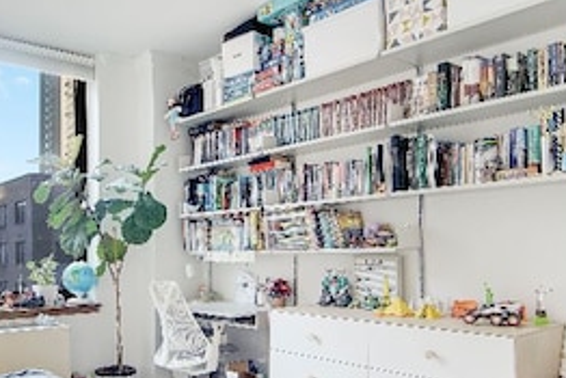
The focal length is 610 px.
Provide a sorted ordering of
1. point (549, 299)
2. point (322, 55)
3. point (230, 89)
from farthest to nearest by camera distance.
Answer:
point (230, 89), point (322, 55), point (549, 299)

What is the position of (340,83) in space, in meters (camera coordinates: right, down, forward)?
(0.30, -0.59, 3.62)

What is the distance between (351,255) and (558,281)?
44.9 inches

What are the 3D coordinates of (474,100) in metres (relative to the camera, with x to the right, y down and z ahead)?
(0.83, -0.39, 2.94)

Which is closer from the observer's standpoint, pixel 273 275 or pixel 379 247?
pixel 379 247

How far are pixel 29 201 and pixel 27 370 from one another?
1.44 meters

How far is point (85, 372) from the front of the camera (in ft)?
13.6

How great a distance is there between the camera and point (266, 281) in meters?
4.10

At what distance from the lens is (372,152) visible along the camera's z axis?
3.33m

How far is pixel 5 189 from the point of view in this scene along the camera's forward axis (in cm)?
414

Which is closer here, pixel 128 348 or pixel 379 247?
pixel 379 247

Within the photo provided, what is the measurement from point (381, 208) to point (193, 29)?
175 centimetres

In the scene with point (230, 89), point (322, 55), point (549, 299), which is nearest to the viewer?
point (549, 299)

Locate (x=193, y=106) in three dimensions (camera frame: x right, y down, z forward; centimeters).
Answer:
(-66, -58, 437)

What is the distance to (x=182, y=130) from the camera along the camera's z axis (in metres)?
4.60

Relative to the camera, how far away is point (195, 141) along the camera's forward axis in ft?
14.7

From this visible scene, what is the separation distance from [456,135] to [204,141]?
1.84 metres

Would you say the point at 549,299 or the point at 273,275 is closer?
the point at 549,299

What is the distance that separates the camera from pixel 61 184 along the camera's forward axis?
4170mm

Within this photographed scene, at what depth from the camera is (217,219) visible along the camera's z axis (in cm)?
436

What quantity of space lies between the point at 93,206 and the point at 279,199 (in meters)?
1.27

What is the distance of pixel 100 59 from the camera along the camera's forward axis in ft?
14.7

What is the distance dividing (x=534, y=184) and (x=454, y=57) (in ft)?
2.53
